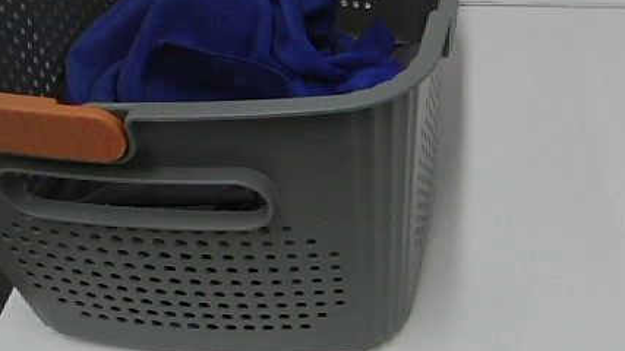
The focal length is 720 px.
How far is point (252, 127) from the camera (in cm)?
28.3
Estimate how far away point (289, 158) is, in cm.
29.7
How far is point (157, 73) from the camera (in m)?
0.427
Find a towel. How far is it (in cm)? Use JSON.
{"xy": [224, 29], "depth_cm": 48.7}
